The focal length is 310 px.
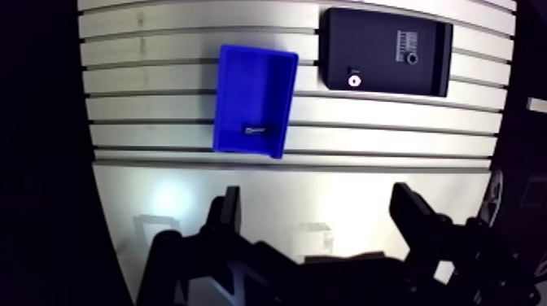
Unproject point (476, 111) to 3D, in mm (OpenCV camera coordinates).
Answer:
(404, -85, 483)

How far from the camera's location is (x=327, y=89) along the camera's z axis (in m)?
0.477

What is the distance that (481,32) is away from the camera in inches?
16.72

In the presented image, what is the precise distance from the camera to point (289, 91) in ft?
1.354

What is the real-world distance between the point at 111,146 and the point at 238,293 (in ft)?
1.658

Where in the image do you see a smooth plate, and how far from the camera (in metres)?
[326, 191], 0.543 metres

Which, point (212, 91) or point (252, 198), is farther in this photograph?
point (252, 198)

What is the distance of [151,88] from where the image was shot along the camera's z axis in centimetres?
48.2

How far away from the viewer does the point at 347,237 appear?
1.908 ft

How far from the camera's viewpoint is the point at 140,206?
56.2 cm

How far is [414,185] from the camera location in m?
0.534

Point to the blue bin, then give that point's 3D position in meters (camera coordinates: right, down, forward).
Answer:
(248,85), at (-0.020, -0.110, 0.476)

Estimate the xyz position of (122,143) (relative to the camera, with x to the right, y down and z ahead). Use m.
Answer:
(-0.249, -0.023, 0.521)

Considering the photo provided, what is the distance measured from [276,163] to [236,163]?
68 mm

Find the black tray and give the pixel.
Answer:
[370,36]

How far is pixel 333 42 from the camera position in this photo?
1.384 ft

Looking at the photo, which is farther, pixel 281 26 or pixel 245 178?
pixel 245 178

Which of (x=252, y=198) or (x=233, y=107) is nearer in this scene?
(x=233, y=107)

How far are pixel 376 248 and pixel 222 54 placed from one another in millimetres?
477

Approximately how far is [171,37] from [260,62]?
0.147 metres
